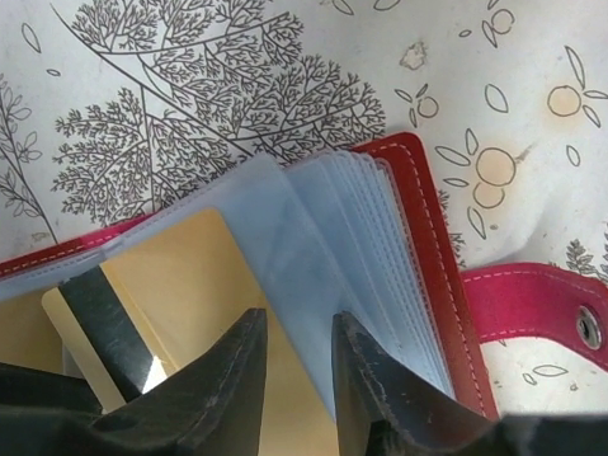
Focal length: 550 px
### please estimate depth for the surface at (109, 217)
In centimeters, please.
16.1 centimeters

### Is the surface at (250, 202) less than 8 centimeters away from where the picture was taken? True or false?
false

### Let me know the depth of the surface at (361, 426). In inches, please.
3.3 inches

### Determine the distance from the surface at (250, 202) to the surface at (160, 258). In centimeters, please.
2.9 centimeters

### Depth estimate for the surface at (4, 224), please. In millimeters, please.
164 millimeters

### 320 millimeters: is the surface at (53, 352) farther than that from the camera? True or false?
false

